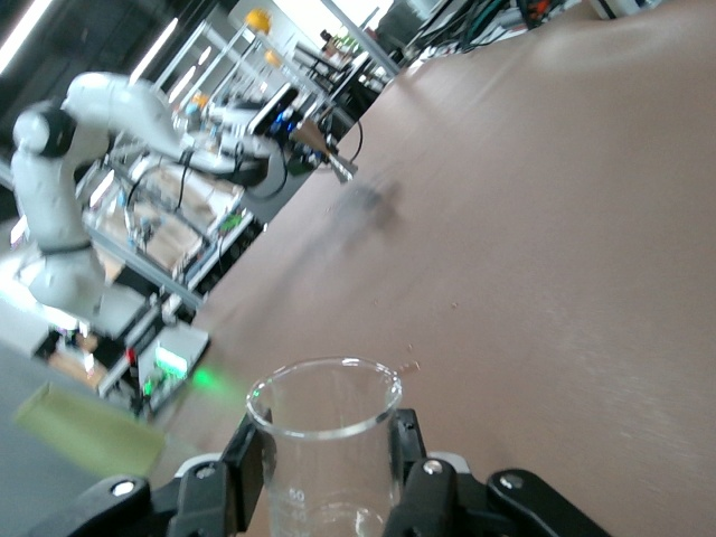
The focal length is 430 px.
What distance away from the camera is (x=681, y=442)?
0.645 feet

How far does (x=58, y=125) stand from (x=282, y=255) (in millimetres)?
549

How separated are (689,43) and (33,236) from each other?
1098 millimetres

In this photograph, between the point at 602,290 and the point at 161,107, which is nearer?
the point at 602,290

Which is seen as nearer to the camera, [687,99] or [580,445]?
[580,445]

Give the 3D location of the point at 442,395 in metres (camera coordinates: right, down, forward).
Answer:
(0.064, 0.098, 0.338)

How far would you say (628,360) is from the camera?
24.0 cm

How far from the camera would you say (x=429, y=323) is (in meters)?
0.414

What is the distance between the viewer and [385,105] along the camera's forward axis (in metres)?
1.404

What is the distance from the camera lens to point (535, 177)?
433 mm

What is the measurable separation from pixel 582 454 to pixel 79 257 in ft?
3.337

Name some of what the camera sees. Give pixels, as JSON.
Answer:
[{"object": "tiny clear glass cup", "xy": [326, 442]}]

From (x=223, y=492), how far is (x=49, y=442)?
49.8 centimetres

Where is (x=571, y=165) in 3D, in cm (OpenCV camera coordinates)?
(19.5, -9.8, 39.9)

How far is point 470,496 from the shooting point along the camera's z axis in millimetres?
110

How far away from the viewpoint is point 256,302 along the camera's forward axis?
103.3 centimetres

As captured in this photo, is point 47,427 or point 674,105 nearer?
point 674,105

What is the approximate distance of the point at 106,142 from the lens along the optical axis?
88.4 cm
